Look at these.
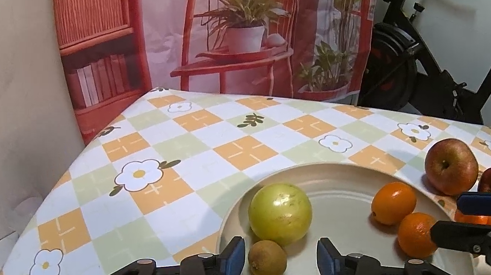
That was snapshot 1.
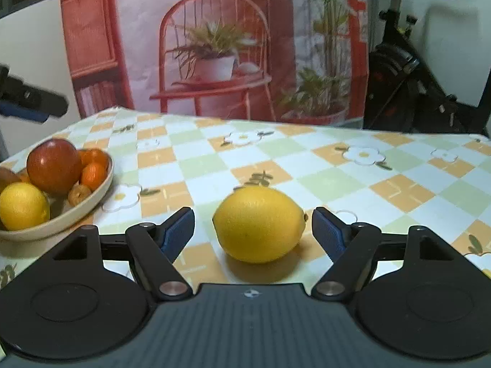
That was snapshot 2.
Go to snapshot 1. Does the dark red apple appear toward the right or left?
right

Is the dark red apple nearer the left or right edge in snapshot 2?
left

